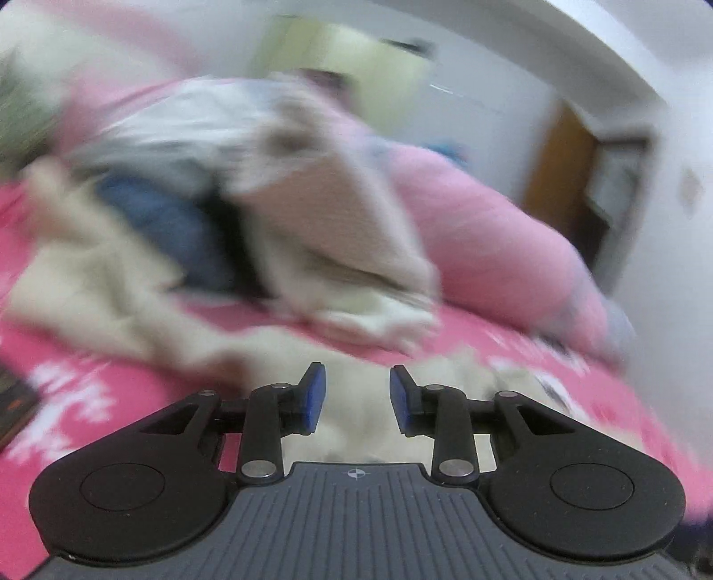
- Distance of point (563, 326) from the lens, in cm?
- Point (563, 326) lies at roughly 78.3 cm from the camera.
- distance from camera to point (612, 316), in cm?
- The estimated depth of point (612, 316) from the camera is 84.7 cm.
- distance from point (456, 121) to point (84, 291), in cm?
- The 3D distance between point (456, 121) and point (84, 291) comes to 247.1 cm.
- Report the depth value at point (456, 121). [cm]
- The depth of point (456, 121) is 212.5 cm.
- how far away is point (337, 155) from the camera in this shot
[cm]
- From where the picture was taken, point (337, 155) is about 27.9 cm away.
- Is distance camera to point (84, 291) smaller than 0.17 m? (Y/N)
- N
